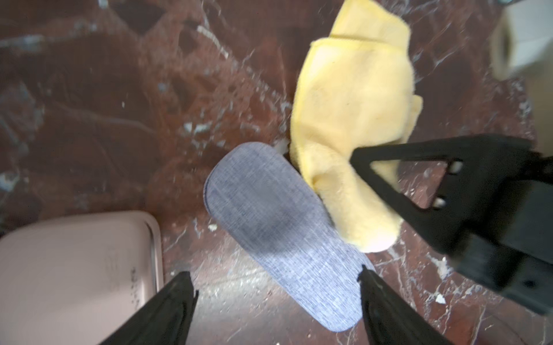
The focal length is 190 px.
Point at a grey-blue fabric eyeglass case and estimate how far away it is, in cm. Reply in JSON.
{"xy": [275, 223], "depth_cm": 13.4}
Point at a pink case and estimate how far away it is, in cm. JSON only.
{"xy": [75, 269], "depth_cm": 10.5}
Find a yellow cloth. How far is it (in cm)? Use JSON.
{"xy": [353, 104], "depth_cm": 14.7}
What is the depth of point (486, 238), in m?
0.098
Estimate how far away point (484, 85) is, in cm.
23.1
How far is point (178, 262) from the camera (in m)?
0.146
